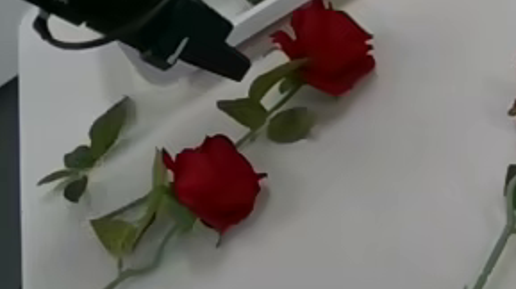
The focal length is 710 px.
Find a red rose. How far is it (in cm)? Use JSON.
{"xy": [334, 52], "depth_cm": 61.1}
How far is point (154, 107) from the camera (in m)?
0.762
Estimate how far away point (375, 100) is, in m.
0.618
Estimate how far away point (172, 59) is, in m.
0.563
